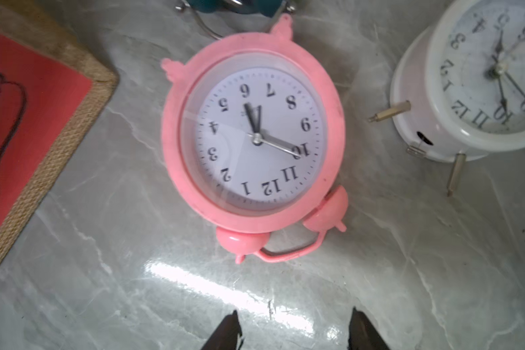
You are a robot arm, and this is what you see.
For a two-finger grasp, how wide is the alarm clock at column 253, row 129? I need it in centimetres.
The alarm clock at column 253, row 129 is approximately 10.3 cm in width.
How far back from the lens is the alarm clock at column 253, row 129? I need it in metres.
The range from the camera to the alarm clock at column 253, row 129 is 0.136 m.
